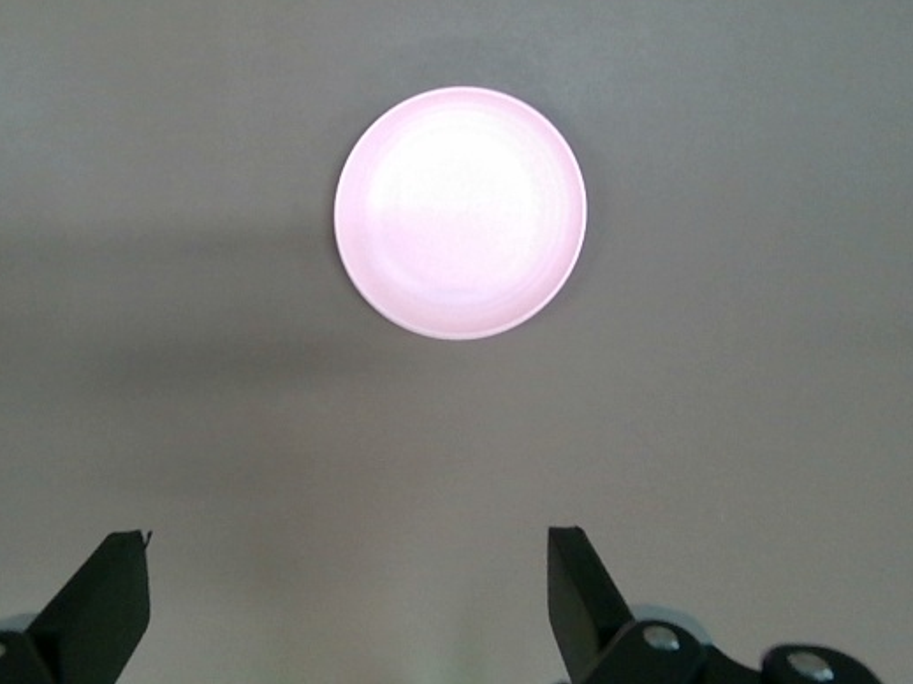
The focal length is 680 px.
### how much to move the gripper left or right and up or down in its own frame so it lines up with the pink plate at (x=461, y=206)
Right by 6.9 cm; up by 8.4 cm.

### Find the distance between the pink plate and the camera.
About 54.6 cm.

